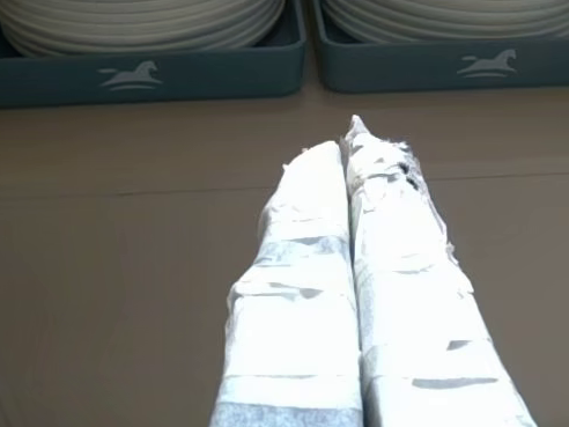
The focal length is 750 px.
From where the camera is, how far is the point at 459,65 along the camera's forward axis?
540 mm

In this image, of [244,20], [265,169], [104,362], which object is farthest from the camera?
[104,362]

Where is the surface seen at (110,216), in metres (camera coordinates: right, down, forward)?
(-0.121, 0.003, 0.510)

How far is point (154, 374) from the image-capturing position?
634mm

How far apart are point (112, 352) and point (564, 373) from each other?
40.1cm

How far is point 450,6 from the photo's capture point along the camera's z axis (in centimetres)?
52.5

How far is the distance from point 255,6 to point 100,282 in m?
0.240

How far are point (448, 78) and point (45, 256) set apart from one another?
1.056ft

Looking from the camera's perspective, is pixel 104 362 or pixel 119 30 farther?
pixel 104 362

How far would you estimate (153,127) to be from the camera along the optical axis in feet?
1.734

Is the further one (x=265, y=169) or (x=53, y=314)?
(x=53, y=314)

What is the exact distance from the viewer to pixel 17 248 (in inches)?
20.69

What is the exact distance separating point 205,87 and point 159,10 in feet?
0.209

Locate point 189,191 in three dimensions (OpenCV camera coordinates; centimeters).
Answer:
(-6.6, -1.4, 49.8)

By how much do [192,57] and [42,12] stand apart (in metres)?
0.112

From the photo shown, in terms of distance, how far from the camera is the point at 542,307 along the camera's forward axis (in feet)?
1.978

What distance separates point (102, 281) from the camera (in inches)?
21.75

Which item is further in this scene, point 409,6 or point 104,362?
point 104,362

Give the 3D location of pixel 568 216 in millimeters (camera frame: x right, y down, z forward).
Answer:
(204, 3, 534)

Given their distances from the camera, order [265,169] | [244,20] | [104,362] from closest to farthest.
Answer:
[265,169]
[244,20]
[104,362]

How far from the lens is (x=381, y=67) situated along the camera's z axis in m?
0.540

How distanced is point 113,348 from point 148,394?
0.069 metres

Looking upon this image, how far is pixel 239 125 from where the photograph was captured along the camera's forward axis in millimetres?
530
